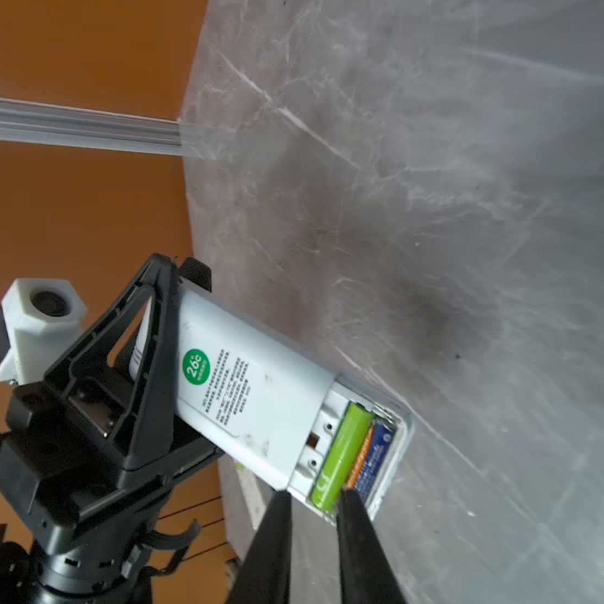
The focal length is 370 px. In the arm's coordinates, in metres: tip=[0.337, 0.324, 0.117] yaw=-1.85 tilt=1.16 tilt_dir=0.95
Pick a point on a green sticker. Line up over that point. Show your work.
Green sticker: pixel (196, 364)
Where the gripper would land: (547, 425)
Error right in the picture: about -0.086 m
Error up in the picture: about 0.013 m
Picture right, in the arm's axes = (cos(yaw), sin(yaw)) = (cos(-1.85), sin(-1.85)) = (-0.276, -0.961)
Picture up, in the arm's axes = (-sin(yaw), cos(yaw)) = (0.961, -0.276)
Move = error right * picture right + error up * picture up = -0.086 * (-0.276, -0.961) + 0.013 * (0.961, -0.276) = (0.036, 0.079) m
Goal = tip + move = (0.337, 0.324) + (0.036, 0.079) = (0.373, 0.403) m
Distance to move = sqrt(0.036^2 + 0.079^2) = 0.087 m
Lined up to begin with (within 0.02 m)? 0.087 >= 0.02, so no
